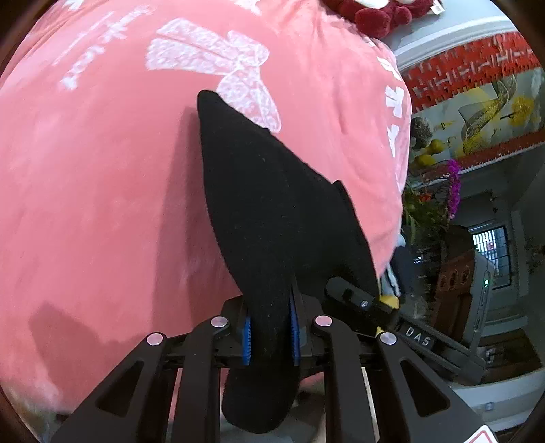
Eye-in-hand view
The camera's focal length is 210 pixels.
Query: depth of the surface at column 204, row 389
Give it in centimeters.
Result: I'd estimate 4.4 centimeters.
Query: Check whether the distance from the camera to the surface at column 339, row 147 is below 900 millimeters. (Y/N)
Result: Y
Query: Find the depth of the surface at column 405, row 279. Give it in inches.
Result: The depth is 39.2 inches.
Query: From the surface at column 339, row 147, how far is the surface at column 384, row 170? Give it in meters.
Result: Roughly 0.160 meters.
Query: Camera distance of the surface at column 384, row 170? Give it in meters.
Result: Maybe 0.501 meters.
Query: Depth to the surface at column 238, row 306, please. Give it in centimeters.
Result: The depth is 9.3 centimeters.
